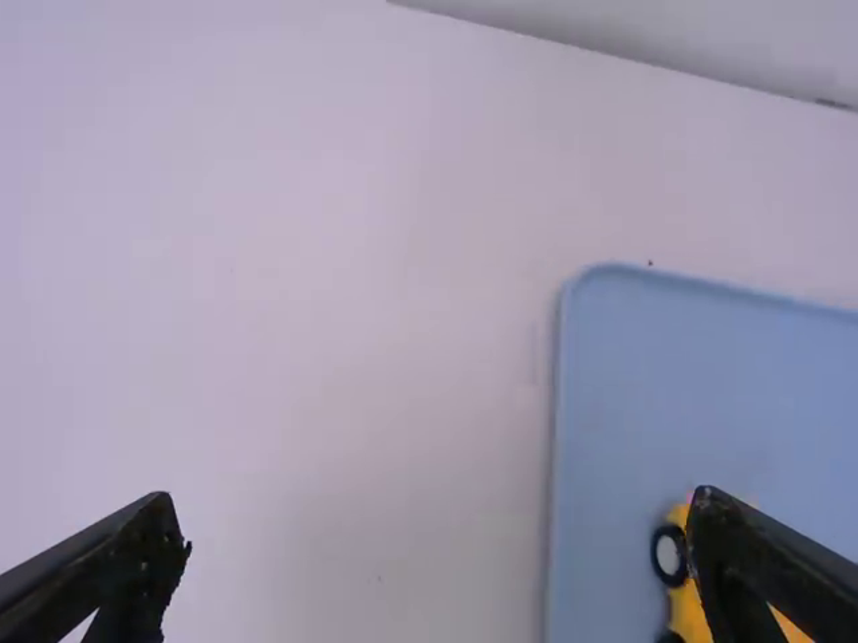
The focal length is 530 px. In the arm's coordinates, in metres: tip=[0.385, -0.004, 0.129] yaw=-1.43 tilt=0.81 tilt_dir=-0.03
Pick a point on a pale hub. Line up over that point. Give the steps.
Pale hub: at (668, 555)
Where the gripper would land: (374, 517)
Offset right in the picture ~ 0.144 m
Offset up in the picture ~ -0.019 m
Picture right, in the arm's axes = (cos(yaw), sin(yaw)) = (cos(-1.43), sin(-1.43)) = (0.140, -0.990)
Picture up, in the arm's axes = (-sin(yaw), cos(yaw)) = (0.990, 0.140)
Move = offset right * picture right + offset up * picture up = 0.144 * (0.140, -0.990) + (-0.019) * (0.990, 0.140) = (0.001, -0.145) m
Target = tip + move = (0.385, -0.004) + (0.001, -0.145) = (0.386, -0.149) m
Length of the move = sqrt(0.001**2 + (-0.145)**2) = 0.145 m
Already lined up (within 0.02 m)? 0.145 >= 0.02, so no
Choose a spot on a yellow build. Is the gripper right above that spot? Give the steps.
Yellow build: at (688, 611)
Where the gripper would land: (374, 517)
Offset right in the picture ~ 0.143 m
Offset up in the picture ~ -0.043 m
Picture right, in the arm's axes = (cos(yaw), sin(yaw)) = (cos(-1.43), sin(-1.43)) = (0.140, -0.990)
Picture up, in the arm's axes = (-sin(yaw), cos(yaw)) = (0.990, 0.140)
Move = offset right * picture right + offset up * picture up = 0.143 * (0.140, -0.990) + (-0.043) * (0.990, 0.140) = (-0.023, -0.148) m
Target = tip + move = (0.385, -0.004) + (-0.023, -0.148) = (0.362, -0.152) m
Length of the move = sqrt((-0.023)**2 + (-0.148)**2) = 0.150 m
Lined up (within 0.02 m)? 0.150 >= 0.02, so no
